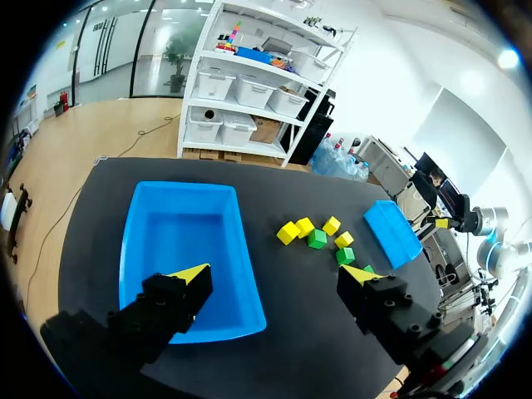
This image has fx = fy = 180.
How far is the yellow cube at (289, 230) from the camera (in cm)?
35.1
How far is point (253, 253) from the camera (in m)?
0.302
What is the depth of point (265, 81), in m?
1.385
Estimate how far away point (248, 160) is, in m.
1.710
